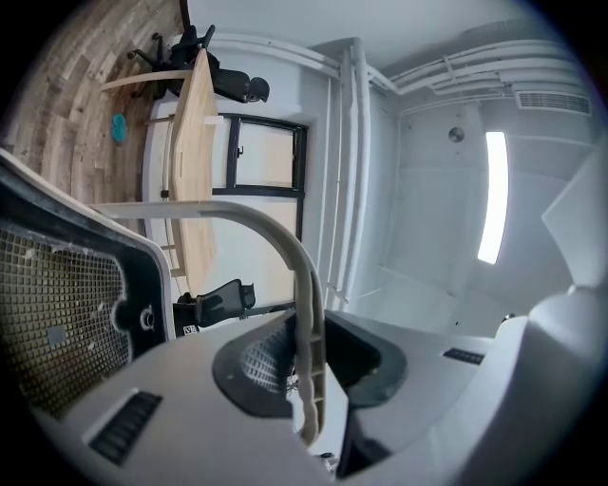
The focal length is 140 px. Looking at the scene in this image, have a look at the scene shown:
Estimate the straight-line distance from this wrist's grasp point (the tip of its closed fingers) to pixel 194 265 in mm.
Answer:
835

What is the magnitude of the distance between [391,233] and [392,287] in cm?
85.4

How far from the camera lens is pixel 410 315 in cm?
170.8

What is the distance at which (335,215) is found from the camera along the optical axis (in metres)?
1.482

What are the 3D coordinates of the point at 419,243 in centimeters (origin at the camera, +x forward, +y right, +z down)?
(164.5, 153.8, 3.0)

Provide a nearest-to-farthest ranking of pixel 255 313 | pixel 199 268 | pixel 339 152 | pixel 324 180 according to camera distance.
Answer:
pixel 199 268
pixel 339 152
pixel 324 180
pixel 255 313

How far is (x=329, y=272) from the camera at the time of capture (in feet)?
5.600

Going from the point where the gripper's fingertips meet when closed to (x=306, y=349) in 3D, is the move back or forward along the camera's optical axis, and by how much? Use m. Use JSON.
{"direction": "back", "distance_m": 0.025}

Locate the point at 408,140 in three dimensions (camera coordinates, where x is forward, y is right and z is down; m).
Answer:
(1.563, 1.489, -1.484)

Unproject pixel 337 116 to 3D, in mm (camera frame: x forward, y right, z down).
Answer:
(1252, 347, -1373)

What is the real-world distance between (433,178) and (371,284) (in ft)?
5.930

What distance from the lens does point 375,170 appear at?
5.333 ft

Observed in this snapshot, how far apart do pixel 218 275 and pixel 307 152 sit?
1.905m

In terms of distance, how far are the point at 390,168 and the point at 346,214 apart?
3.872ft

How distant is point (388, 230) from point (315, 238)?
46.65 inches

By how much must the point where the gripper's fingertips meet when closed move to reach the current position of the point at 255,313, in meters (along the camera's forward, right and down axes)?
(1.768, -0.745, 0.999)

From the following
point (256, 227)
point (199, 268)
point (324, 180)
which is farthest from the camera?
point (324, 180)

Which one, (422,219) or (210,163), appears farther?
(422,219)

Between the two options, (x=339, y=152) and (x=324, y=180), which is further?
(x=324, y=180)

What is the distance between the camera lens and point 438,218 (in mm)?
1400

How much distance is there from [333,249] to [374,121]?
69.18 inches

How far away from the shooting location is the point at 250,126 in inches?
51.41

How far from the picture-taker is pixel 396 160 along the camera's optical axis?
1736 mm

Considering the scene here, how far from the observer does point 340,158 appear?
1.315 metres

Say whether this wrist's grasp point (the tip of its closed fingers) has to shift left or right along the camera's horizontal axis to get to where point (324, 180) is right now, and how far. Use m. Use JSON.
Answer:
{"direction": "right", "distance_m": 0.201}

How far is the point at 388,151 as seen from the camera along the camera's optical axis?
1627 millimetres
